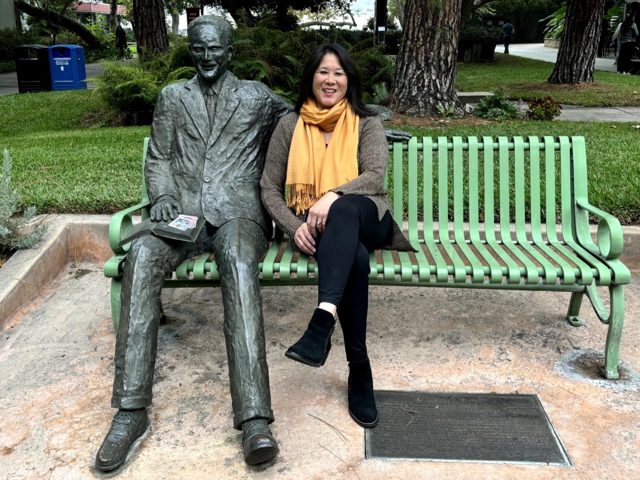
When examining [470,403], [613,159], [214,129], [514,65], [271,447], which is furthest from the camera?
[514,65]

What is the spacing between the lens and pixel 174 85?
3517 mm

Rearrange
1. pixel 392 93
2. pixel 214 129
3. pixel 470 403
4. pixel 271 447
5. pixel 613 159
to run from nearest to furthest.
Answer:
1. pixel 271 447
2. pixel 470 403
3. pixel 214 129
4. pixel 613 159
5. pixel 392 93

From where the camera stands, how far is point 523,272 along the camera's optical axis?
3094 mm

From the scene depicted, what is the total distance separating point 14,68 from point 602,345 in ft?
78.5

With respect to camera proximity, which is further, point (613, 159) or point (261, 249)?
point (613, 159)

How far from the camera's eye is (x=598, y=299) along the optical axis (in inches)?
139

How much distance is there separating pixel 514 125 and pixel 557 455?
604 centimetres

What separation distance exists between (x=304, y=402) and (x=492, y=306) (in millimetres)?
1620

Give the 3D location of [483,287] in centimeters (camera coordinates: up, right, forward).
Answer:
(-25, 84, 321)

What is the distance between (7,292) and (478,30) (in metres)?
22.2

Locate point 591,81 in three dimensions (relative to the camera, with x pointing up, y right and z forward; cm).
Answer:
(347, 596, 1375)

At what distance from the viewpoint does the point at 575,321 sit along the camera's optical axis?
3.75 meters

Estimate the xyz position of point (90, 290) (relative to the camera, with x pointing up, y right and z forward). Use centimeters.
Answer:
(-35, -159, 425)

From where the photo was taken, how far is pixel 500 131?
7.28 meters

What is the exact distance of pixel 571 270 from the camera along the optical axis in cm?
307

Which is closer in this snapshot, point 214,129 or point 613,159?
point 214,129

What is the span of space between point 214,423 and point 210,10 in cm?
2045

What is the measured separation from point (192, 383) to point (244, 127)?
145 cm

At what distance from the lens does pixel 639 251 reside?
4.51 meters

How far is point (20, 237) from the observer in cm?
437

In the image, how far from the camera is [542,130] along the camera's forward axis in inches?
292

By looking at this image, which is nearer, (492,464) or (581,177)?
(492,464)
